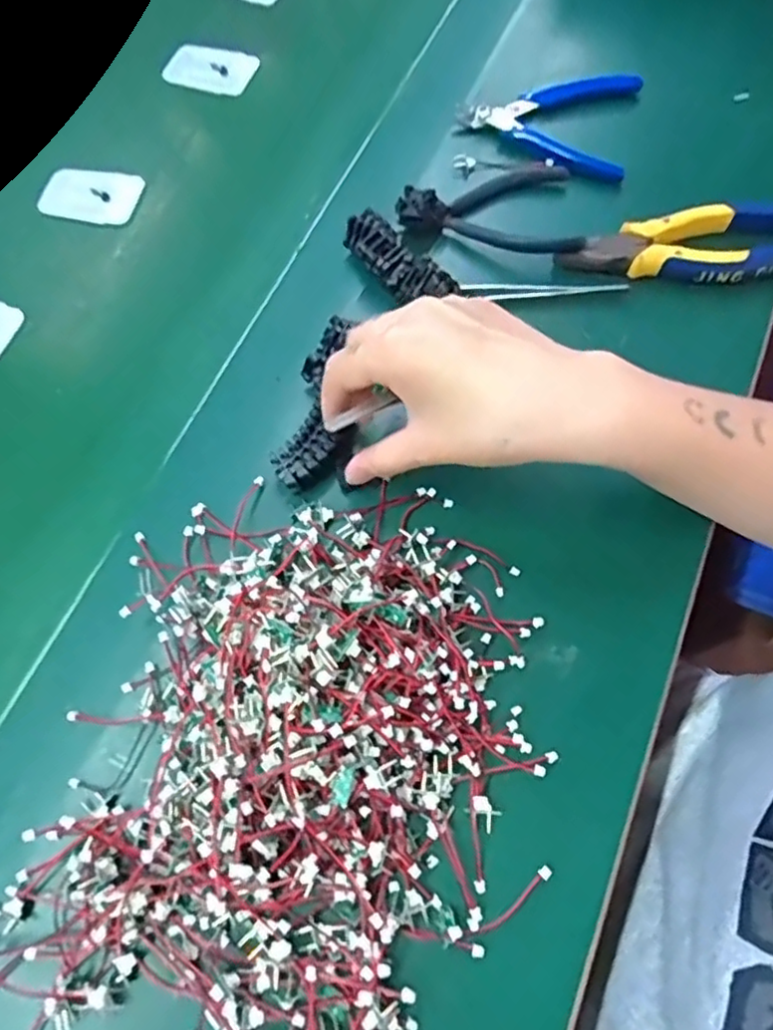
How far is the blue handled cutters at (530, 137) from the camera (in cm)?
45.6
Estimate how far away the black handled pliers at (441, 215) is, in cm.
42.0
